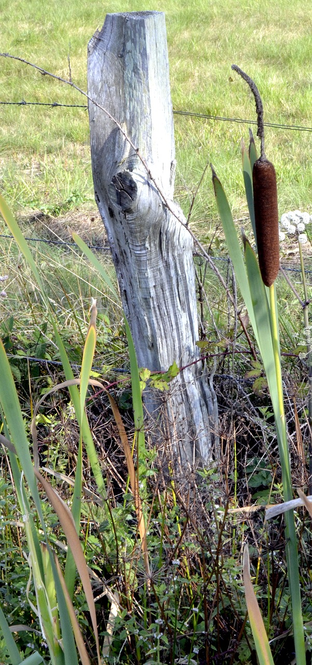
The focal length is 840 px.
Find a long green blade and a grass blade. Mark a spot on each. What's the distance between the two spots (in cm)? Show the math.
Long green blade: at (233, 247), depth: about 120.1 cm
Grass blade: at (249, 186), depth: about 118.2 cm
Gap across the image: about 8.7 cm
Depth gap = 120.1 - 118.2 = 1.9 cm
Distance = sqrt(gap across the image^2 + depth gap^2) = sqrt(8.7^2 + 1.9^2) = 8.9 cm
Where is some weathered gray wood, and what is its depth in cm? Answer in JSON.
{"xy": [147, 221], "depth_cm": 188.4}
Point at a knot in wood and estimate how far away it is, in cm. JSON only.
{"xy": [123, 190], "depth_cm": 183.6}
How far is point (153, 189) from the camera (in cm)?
185.2
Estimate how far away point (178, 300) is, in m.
2.024
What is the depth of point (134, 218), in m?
1.875
